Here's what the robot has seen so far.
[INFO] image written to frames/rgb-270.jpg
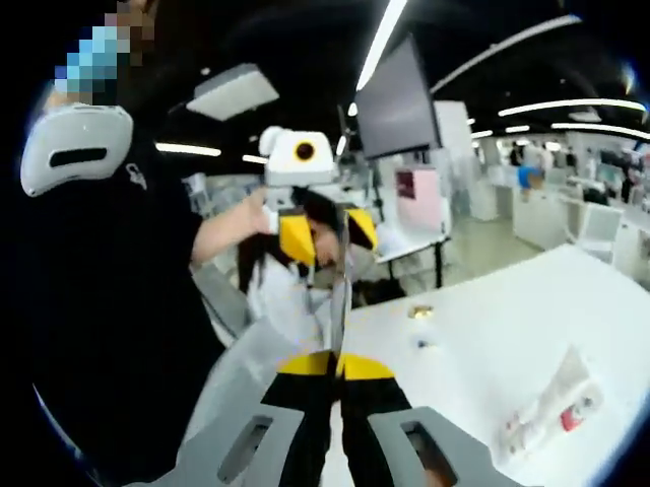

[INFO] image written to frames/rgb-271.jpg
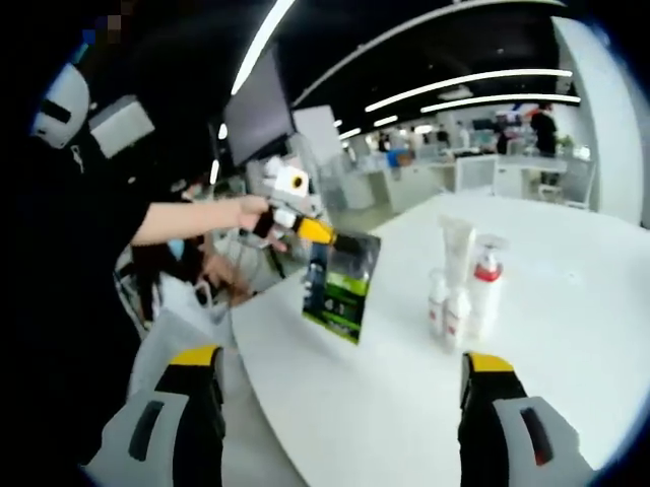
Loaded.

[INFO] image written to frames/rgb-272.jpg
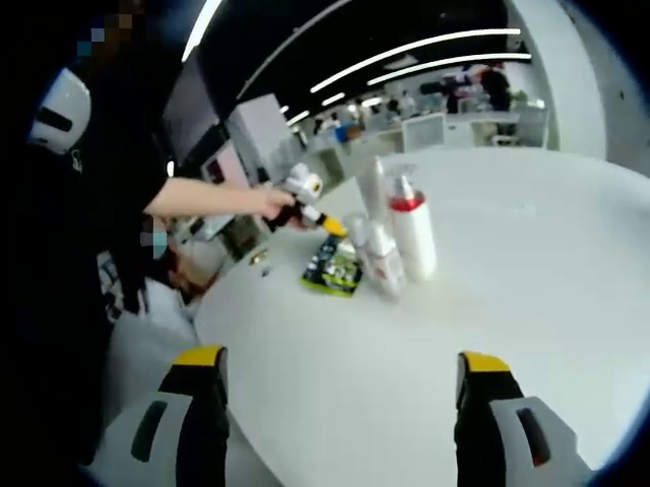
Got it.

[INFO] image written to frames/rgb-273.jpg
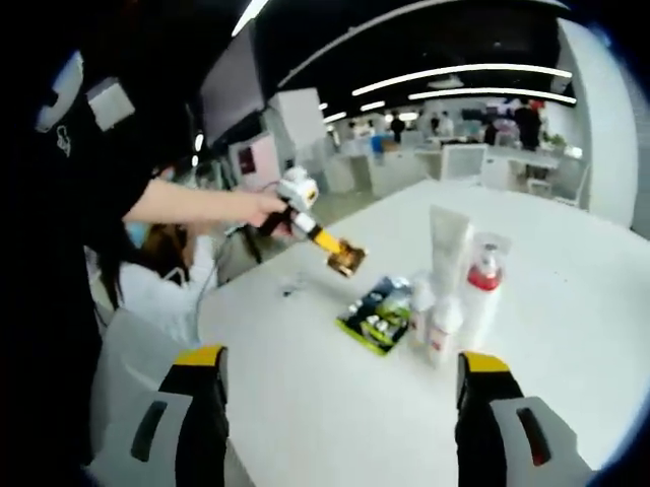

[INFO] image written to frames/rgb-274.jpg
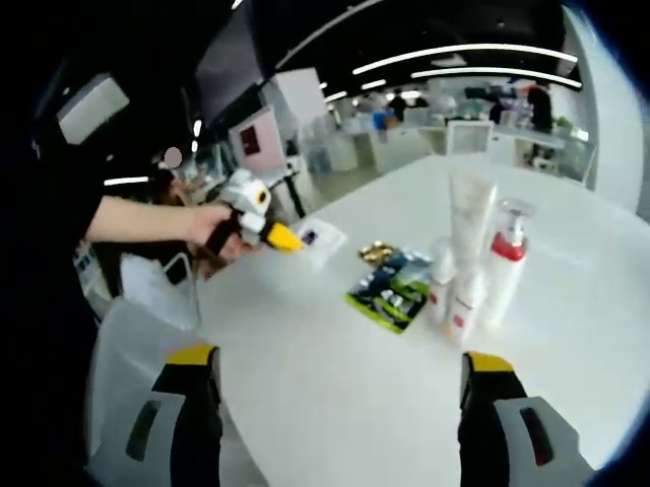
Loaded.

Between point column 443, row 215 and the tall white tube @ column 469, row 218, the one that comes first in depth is the tall white tube @ column 469, row 218.
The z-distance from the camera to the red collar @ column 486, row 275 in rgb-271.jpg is 234 millimeters.
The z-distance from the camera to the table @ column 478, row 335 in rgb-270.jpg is 413 millimeters.
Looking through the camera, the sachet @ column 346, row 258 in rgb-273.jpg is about 391 millimeters away.
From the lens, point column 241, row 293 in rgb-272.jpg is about 484 millimeters away.
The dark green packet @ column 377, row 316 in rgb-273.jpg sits 346 millimeters from the camera.
